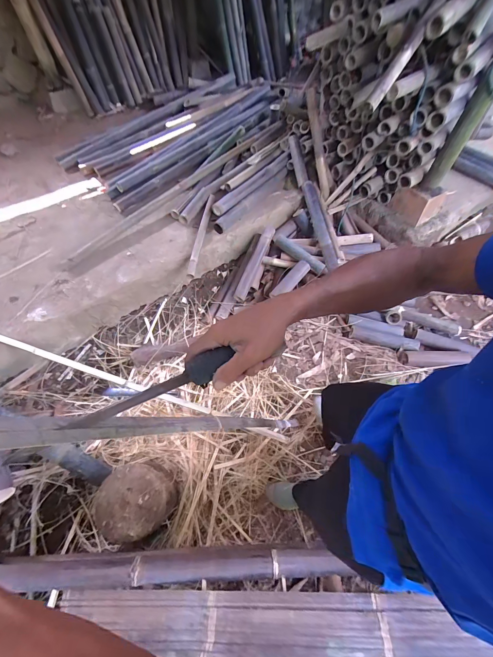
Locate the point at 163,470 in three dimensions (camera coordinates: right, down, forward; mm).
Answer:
(-344, 591, 1141)

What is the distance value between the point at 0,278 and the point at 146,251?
737 mm

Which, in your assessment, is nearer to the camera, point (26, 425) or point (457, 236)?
point (26, 425)

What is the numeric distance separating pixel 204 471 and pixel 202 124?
2.426 metres

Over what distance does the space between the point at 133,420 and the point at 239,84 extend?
280.2 cm

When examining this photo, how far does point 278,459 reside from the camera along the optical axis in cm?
121.4

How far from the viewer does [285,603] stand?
721 millimetres

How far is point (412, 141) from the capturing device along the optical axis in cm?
142.2

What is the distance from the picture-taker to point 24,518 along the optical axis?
1.093 m

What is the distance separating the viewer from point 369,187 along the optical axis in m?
1.723

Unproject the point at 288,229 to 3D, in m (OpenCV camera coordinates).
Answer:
(0.277, -0.651, 1.808)

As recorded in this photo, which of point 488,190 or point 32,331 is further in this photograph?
point 488,190

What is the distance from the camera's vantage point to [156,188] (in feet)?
5.698

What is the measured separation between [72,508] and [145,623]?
23.44 inches

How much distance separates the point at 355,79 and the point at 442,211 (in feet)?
3.165

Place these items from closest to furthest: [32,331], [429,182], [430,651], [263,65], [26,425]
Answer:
[26,425], [430,651], [32,331], [429,182], [263,65]

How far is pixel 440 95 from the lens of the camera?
1.280 metres

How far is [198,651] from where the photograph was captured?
2.273ft

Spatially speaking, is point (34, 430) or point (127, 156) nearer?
point (34, 430)

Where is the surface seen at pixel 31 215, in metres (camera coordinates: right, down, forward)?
(-1.296, -0.681, 1.655)

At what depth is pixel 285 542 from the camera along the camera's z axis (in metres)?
1.100

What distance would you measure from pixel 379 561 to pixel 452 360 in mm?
1345

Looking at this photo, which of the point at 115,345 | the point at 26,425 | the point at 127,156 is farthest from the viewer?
the point at 127,156
